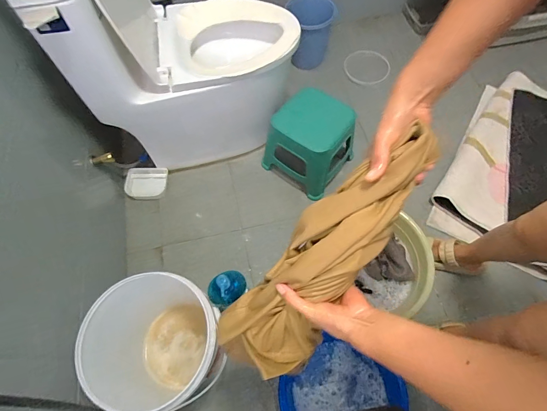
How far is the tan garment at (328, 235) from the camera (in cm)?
42.5
